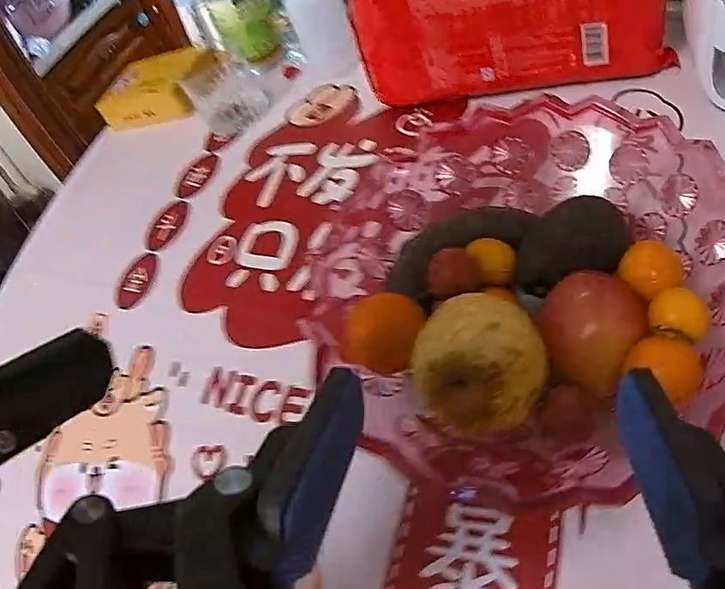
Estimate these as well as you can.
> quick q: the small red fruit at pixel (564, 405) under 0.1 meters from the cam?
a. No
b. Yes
a.
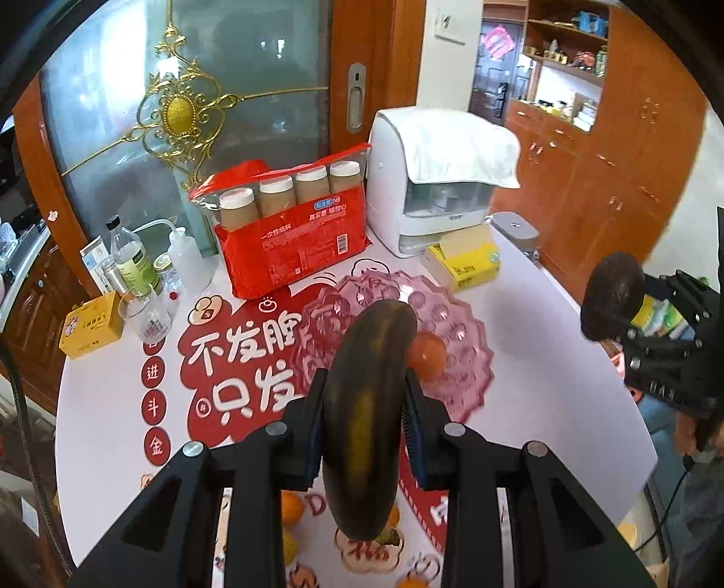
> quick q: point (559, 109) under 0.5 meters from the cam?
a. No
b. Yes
a.
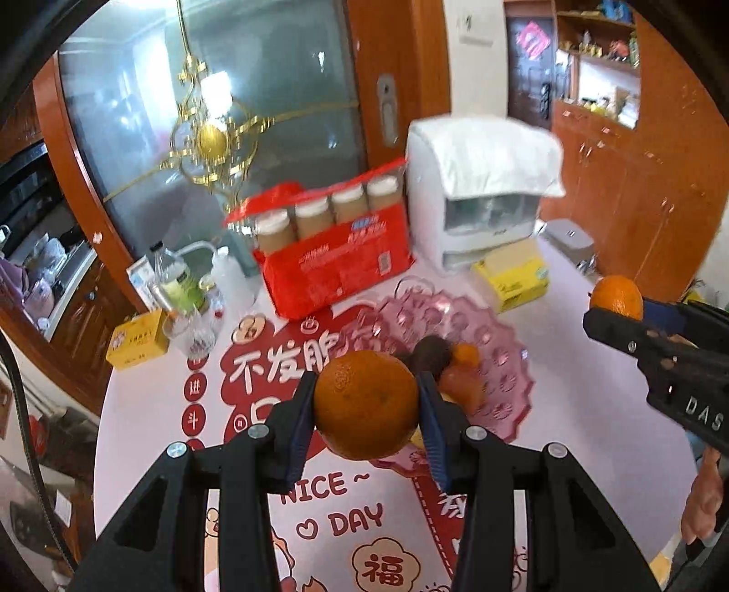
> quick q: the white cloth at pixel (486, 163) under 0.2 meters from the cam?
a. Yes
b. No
b.
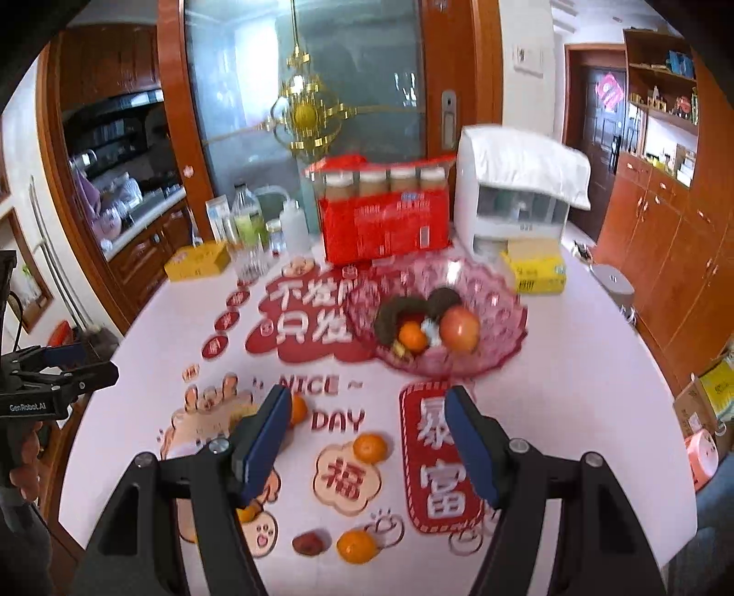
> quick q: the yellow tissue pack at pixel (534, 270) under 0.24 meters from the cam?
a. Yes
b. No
b.
